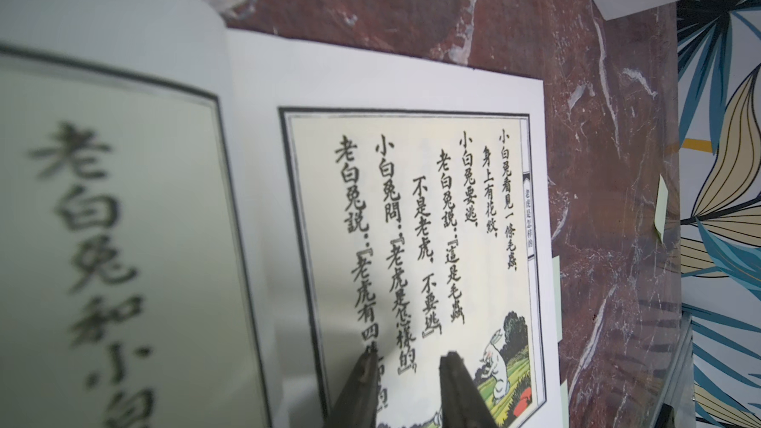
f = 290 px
> Which one is closer to the fingertips here, the book or the pale green sticky note at <558, 280>?
the book
